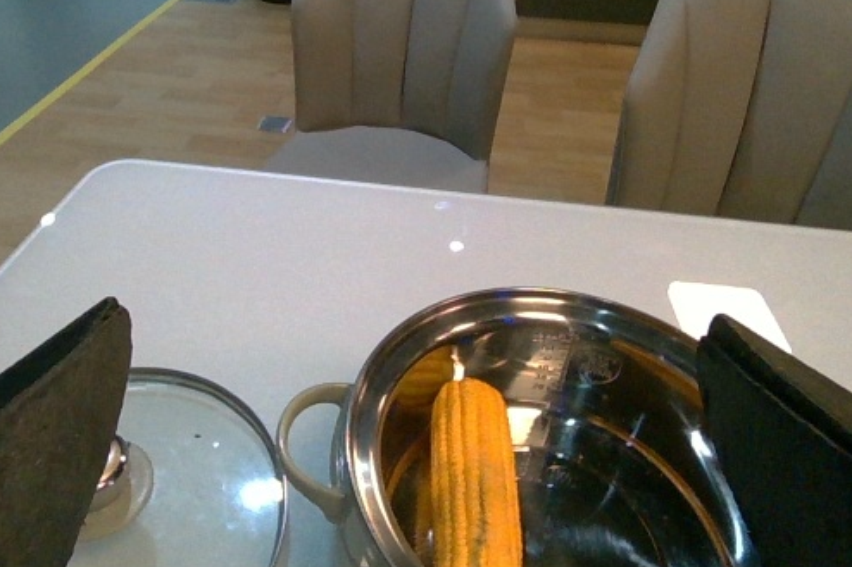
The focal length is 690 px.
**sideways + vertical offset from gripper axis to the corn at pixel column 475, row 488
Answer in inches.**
Go 2.2 in to the right and 9.3 in down.

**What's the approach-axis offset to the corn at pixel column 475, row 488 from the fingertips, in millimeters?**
146 mm.

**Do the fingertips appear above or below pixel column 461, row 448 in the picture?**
In the picture, the fingertips are above pixel column 461, row 448.

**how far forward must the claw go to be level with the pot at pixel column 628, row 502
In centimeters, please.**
The pot at pixel column 628, row 502 is 18.5 cm ahead.

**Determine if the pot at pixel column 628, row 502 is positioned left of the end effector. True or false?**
False.

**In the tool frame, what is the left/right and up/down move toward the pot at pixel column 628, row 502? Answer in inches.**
The alignment correction needed for the pot at pixel column 628, row 502 in the gripper's frame is 6.3 in to the right and 12.0 in down.

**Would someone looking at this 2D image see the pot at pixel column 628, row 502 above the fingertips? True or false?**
False.

